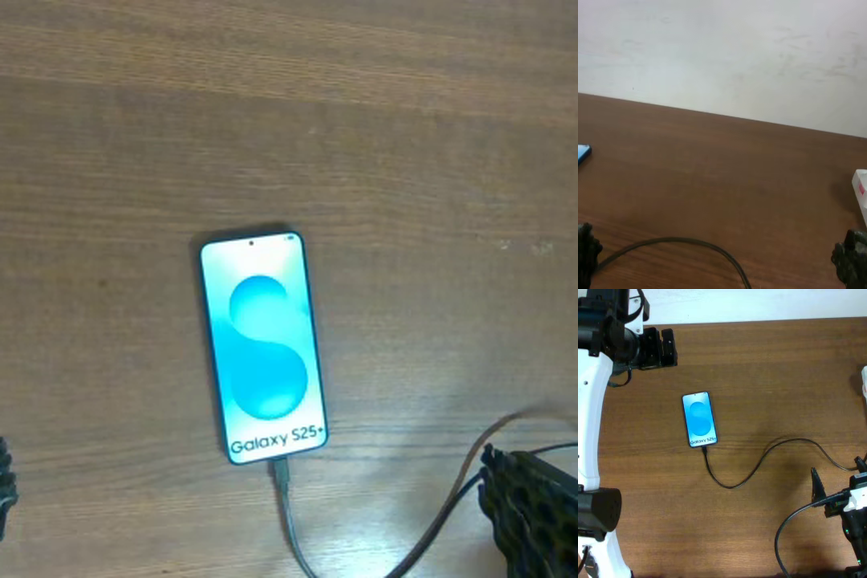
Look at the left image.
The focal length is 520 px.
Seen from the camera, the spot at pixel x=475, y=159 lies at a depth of 42.3 cm.
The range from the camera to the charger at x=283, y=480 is 37.9 cm.
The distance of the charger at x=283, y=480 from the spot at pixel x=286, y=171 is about 22.5 cm.
